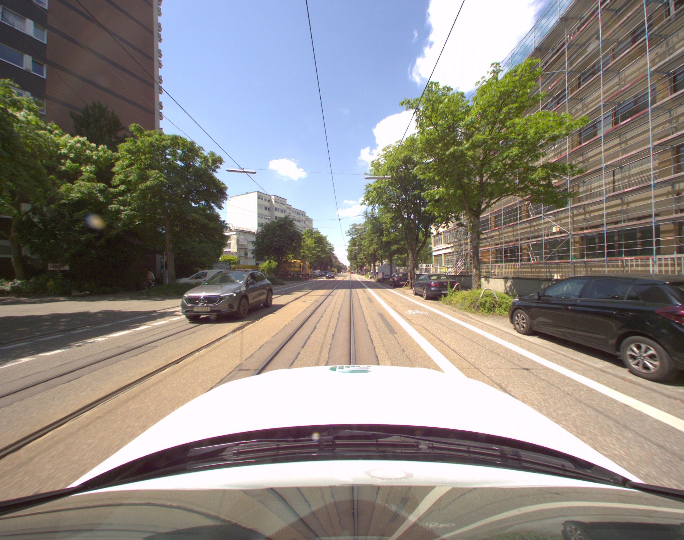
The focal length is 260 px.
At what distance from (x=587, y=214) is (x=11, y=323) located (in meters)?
31.3

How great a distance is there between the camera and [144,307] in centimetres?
1200

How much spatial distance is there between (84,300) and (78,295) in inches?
89.4

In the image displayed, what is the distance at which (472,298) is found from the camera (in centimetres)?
932

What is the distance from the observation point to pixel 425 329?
661cm

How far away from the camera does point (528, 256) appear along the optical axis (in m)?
25.9

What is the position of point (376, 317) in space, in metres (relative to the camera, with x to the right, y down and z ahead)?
(0.94, 1.57, 8.20)

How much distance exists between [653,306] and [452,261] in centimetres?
3957

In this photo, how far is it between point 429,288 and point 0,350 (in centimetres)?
1440

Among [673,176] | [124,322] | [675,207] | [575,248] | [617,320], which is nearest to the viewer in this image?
[617,320]

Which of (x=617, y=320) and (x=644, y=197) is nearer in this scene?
(x=617, y=320)

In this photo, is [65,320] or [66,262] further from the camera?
[66,262]

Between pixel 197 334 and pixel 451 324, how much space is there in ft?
22.2

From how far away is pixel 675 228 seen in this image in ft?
46.6

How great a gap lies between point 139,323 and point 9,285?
53.6ft

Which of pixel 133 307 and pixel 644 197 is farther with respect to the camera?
pixel 644 197

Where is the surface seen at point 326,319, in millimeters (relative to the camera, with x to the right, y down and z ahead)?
(-653, 1602, 8189)

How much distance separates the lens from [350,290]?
20173 millimetres

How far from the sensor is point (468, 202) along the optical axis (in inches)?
402

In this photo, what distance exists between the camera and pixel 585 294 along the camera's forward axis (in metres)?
4.66

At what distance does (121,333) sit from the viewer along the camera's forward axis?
22.3ft

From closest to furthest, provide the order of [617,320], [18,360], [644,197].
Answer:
[617,320], [18,360], [644,197]

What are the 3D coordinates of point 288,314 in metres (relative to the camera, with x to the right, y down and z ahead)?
(-2.09, 1.62, 9.08)
